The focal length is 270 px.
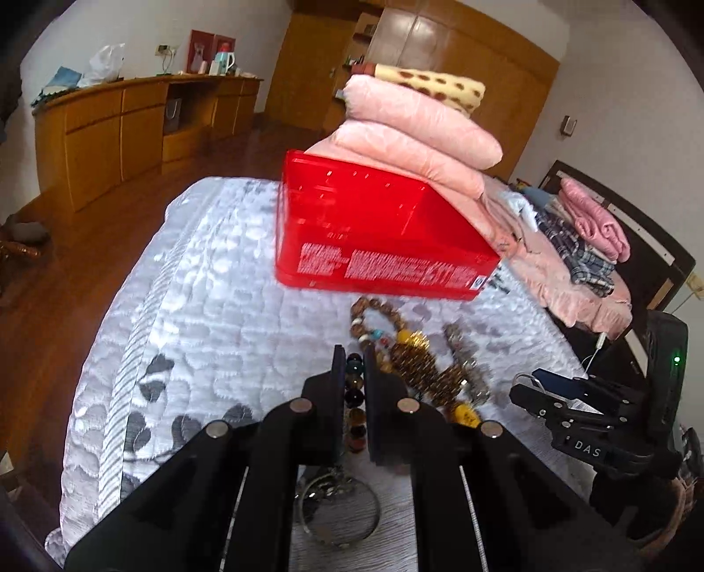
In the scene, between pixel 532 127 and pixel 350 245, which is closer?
pixel 350 245

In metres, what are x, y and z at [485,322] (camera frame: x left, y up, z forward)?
(-0.156, -0.039, 0.294)

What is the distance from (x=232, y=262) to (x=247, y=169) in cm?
168.0

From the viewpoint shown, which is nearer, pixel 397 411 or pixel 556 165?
pixel 397 411

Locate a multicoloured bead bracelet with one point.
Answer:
(354, 396)

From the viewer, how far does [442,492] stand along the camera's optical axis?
0.04m

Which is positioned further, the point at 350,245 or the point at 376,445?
the point at 350,245

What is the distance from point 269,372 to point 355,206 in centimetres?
32.7

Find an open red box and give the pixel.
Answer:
(374, 229)

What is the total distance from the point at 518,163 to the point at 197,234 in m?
3.82

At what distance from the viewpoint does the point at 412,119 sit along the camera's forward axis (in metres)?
0.80

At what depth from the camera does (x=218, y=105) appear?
1.60 metres

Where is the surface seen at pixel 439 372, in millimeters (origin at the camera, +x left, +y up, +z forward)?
(-74, -72, 218)

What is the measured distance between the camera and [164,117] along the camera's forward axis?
1.10 meters

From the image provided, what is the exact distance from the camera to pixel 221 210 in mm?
301

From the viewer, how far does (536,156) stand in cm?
243.7

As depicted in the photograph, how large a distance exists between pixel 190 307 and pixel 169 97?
6.194 ft

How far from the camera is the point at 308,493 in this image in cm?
11.9

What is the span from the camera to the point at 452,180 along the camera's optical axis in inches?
36.93
